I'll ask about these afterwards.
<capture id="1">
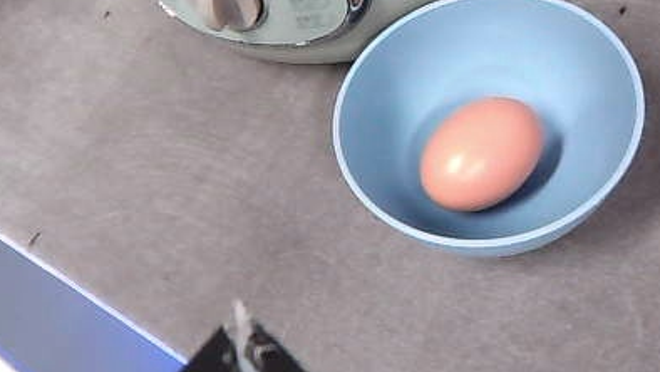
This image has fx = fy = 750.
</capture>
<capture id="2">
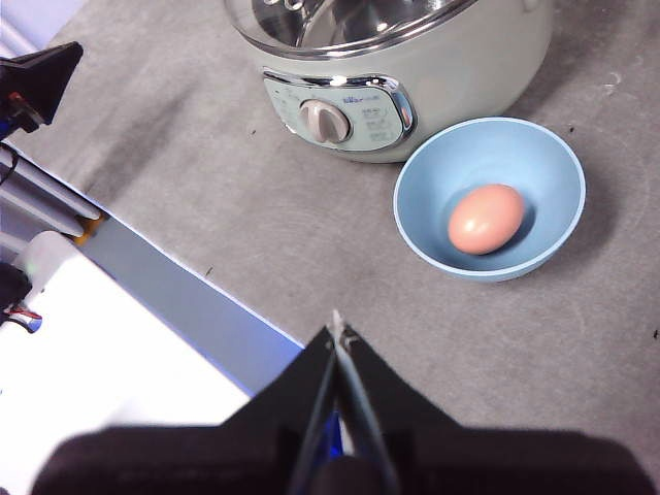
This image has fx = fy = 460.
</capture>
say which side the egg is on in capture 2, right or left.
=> right
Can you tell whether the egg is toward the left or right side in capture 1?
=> right
